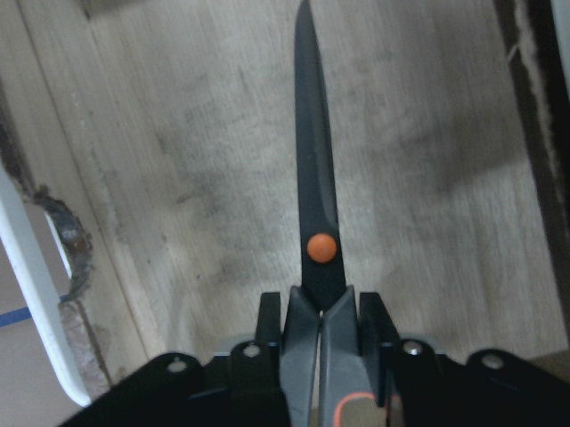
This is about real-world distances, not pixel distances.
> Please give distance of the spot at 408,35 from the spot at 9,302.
13.6 inches
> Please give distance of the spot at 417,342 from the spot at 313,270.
1.8 inches
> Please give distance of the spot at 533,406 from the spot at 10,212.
8.2 inches
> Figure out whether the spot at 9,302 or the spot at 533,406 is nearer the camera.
the spot at 533,406
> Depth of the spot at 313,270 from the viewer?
5.8 inches
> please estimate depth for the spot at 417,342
4.4 inches
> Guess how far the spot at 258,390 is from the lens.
3.4 inches
